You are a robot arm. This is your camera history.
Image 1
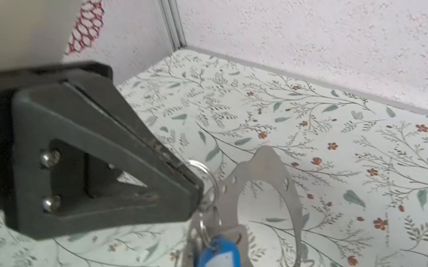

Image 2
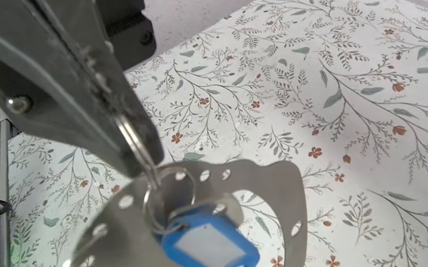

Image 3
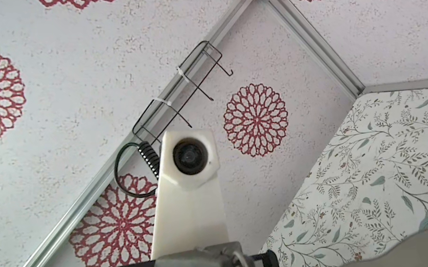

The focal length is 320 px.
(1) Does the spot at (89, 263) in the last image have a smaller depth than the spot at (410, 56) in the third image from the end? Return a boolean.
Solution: false
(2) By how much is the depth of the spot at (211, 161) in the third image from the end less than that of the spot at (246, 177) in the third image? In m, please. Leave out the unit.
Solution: 0.28
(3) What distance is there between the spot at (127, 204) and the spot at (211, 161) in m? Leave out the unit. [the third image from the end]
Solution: 0.36
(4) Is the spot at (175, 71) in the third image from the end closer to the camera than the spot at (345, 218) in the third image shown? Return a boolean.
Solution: false
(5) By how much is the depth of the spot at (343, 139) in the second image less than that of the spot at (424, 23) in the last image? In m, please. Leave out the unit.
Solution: 0.13
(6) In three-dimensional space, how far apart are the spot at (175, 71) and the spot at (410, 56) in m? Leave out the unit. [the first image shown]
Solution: 0.50
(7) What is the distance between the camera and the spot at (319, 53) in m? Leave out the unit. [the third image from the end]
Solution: 0.62
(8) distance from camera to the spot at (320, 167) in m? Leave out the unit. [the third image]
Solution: 0.71
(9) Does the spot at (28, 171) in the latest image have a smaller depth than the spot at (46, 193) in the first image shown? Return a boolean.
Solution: false
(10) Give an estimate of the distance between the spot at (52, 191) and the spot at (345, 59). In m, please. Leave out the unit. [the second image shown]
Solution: 0.47
